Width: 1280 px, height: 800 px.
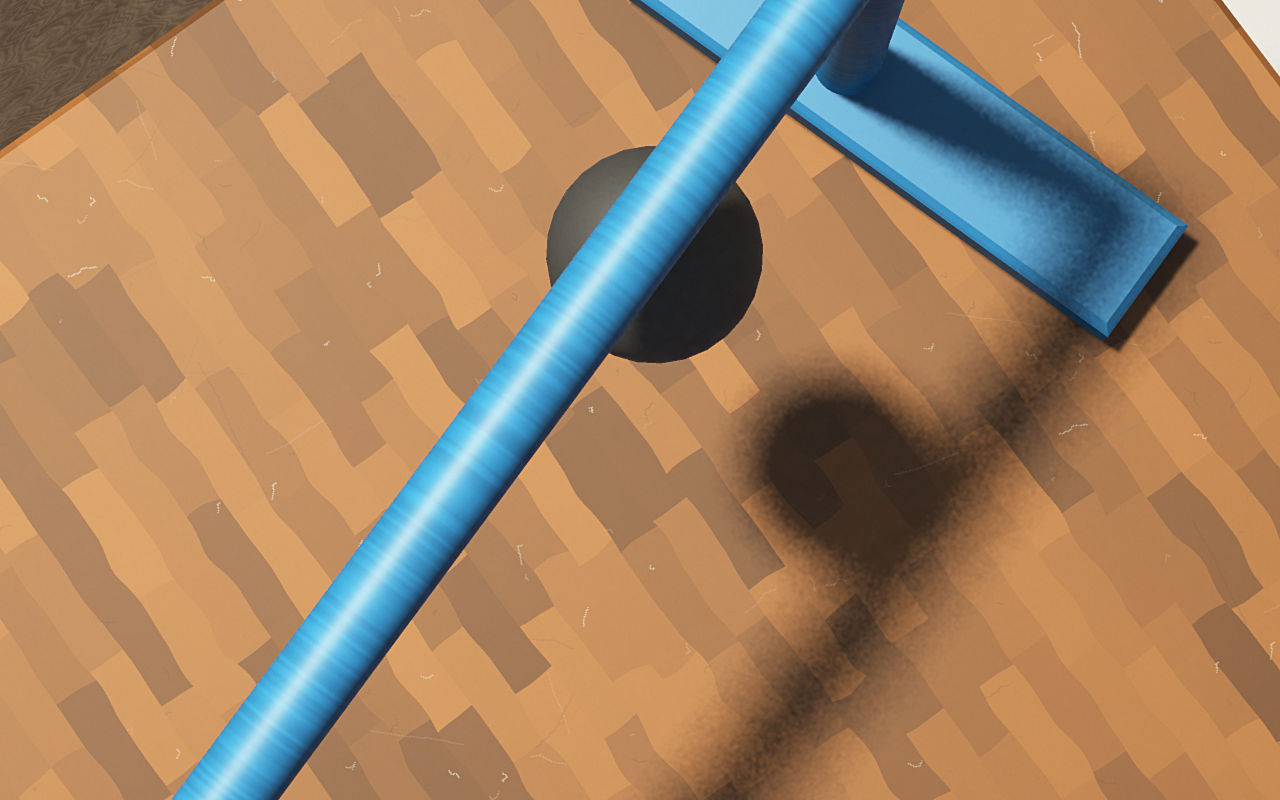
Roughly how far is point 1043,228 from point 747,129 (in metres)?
0.169

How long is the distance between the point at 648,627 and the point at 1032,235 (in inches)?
4.64

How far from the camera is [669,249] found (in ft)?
1.921

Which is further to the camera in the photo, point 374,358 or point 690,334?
point 374,358

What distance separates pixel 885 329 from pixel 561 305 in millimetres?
180

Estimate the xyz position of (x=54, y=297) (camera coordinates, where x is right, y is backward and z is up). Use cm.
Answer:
(-12.7, -75.1, 2.2)

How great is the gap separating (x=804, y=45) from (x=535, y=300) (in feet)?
0.577

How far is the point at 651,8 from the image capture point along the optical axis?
74.8cm

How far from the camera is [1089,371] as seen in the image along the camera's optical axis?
0.750 m

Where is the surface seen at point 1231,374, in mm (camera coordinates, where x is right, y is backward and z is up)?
(128, -750, 6)

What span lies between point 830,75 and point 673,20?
0.040 m

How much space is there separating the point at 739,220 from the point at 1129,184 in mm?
151

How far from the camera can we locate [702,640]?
74.4cm

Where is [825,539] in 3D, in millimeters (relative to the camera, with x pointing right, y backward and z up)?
(40, -746, -30)

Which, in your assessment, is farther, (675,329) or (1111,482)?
(1111,482)

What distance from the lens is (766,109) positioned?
23.11 inches

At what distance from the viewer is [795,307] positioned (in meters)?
0.751

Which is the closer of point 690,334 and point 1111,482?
point 690,334

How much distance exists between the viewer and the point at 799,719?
0.742 meters

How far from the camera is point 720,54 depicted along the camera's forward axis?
0.746 metres

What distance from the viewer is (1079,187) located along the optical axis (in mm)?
742
